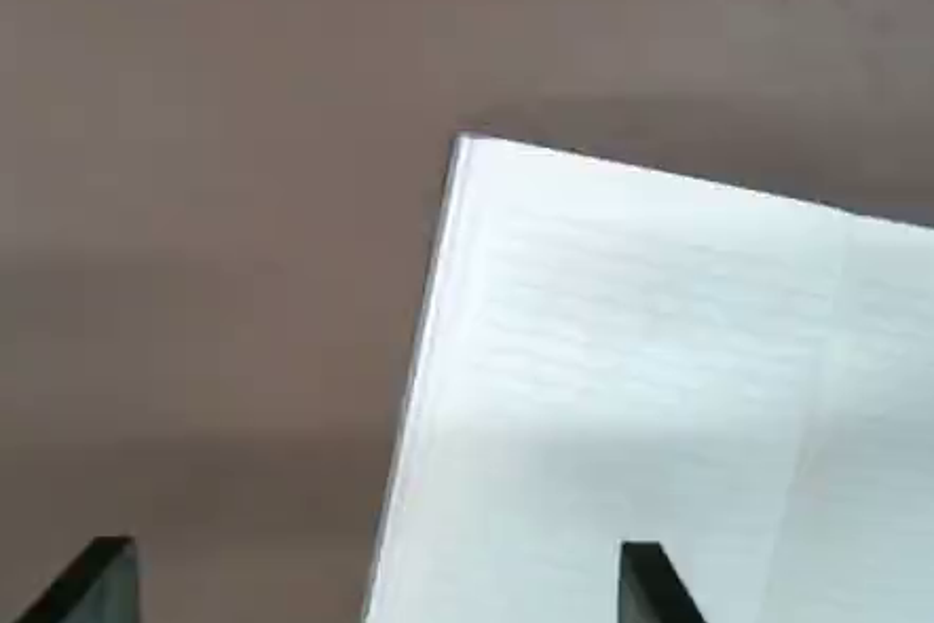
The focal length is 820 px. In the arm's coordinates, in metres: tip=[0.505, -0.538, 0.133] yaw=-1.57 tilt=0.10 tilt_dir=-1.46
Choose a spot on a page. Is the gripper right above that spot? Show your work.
Page: at (626, 326)
Where the gripper would land: (373, 383)
Error right in the picture: about 0.089 m
Error up in the picture: about 0.021 m
Picture right, in the arm's axes = (cos(yaw), sin(yaw)) = (cos(-1.57), sin(-1.57)) = (0.001, -1.000)
Picture up, in the arm's axes = (-sin(yaw), cos(yaw)) = (1.000, 0.001)
Move = error right * picture right + error up * picture up = 0.089 * (0.001, -1.000) + 0.021 * (1.000, 0.001) = (0.021, -0.089) m
New position = tip + move = (0.505, -0.538) + (0.021, -0.089) = (0.526, -0.627) m
Length of the move = sqrt(0.021^2 + (-0.089)^2) = 0.091 m
Lined up (within 0.02 m)? 0.091 >= 0.02, so no
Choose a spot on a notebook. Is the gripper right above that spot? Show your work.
Notebook: at (829, 402)
Where the gripper would land: (373, 383)
Error right in the picture: about 0.166 m
Error up in the picture: about -0.009 m
Picture right, in the arm's axes = (cos(yaw), sin(yaw)) = (cos(-1.57), sin(-1.57)) = (0.001, -1.000)
Picture up, in the arm's axes = (-sin(yaw), cos(yaw)) = (1.000, 0.001)
Move = error right * picture right + error up * picture up = 0.166 * (0.001, -1.000) + (-0.009) * (1.000, 0.001) = (-0.009, -0.166) m
New position = tip + move = (0.505, -0.538) + (-0.009, -0.166) = (0.496, -0.704) m
Length of the move = sqrt((-0.009)^2 + (-0.166)^2) = 0.166 m
Lined up (within 0.02 m)? 0.166 >= 0.02, so no
